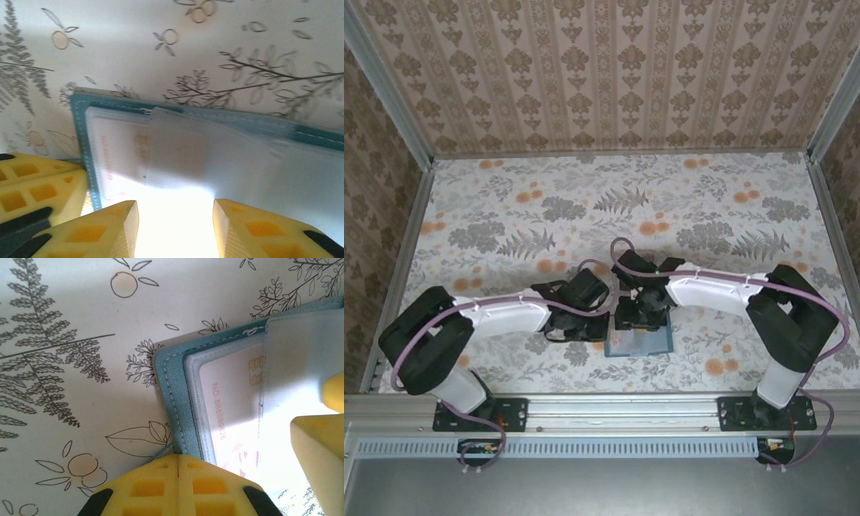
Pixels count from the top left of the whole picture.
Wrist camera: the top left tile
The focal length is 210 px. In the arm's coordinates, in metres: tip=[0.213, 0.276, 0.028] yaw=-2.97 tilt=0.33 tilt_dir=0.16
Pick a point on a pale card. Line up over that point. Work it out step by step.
Pale card: pixel (121, 153)
Spot straight below the gripper: (180, 198)
Gap right in the image ≈ -0.030 m
Gap up in the image ≈ 0.018 m
Image right, in the arm's axes = (cos(yaw), sin(yaw)) = (cos(-2.97), sin(-2.97)) = (-0.985, -0.171)
Image up, in the arm's axes = (-sin(yaw), cos(yaw)) = (0.171, -0.985)
Move = gap right * image right + gap up * image up = -0.030 * (-0.985, -0.171) + 0.018 * (0.171, -0.985) = (0.033, -0.013) m
Goal = tip + move = (0.213, 0.276) + (0.033, -0.013) = (0.246, 0.263) m
Length of the move = sqrt(0.033^2 + (-0.013)^2) = 0.035 m
Lined up before the move (within 0.02 m)? 0.035 >= 0.02, so no
